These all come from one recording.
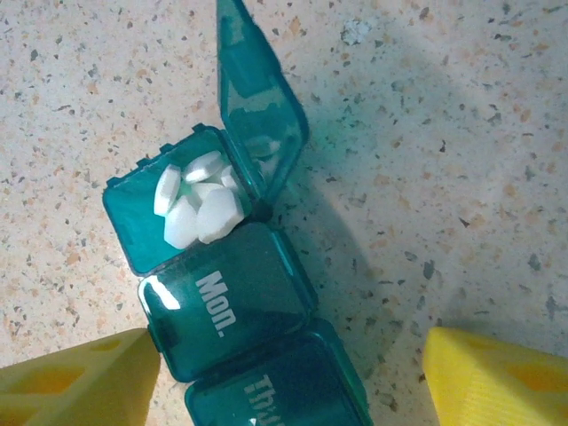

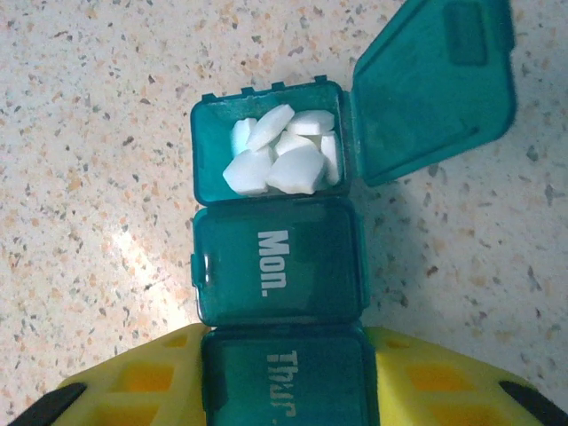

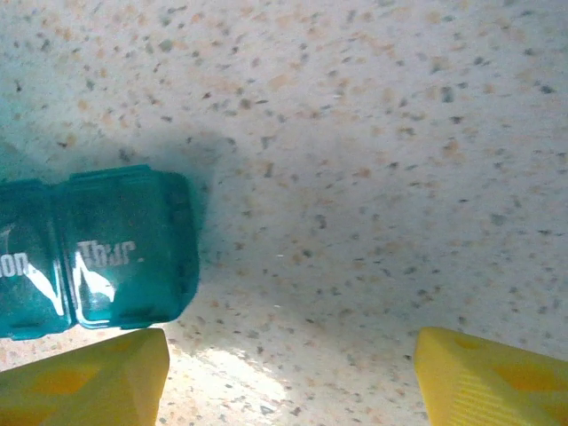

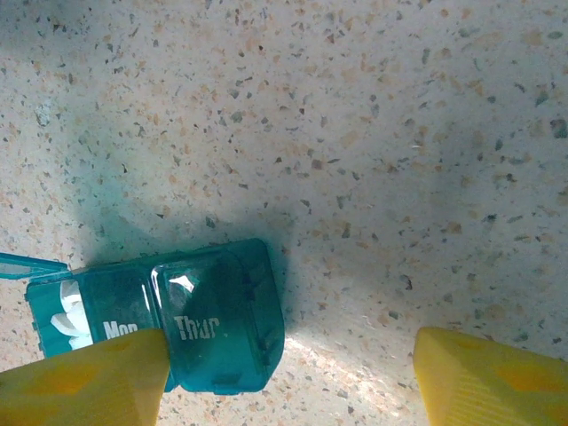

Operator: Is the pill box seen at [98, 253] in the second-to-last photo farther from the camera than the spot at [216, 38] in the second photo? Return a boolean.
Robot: false
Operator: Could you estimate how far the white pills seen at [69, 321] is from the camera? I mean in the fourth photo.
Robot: 11.5cm
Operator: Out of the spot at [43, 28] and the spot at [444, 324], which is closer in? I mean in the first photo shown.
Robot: the spot at [444, 324]
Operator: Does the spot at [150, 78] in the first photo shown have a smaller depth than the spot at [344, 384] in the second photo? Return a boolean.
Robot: false
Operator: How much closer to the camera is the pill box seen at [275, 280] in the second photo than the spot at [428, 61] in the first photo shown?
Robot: 2.1cm
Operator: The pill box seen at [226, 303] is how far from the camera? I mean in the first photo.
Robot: 8.4cm
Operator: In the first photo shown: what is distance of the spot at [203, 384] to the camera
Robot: 8.4cm
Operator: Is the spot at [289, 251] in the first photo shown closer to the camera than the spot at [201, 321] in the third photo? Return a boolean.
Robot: true
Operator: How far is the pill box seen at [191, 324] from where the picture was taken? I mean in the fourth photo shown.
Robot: 9.4cm
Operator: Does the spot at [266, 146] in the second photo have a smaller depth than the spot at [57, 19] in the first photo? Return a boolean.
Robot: true
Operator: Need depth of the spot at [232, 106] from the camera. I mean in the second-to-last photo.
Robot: 10.4cm
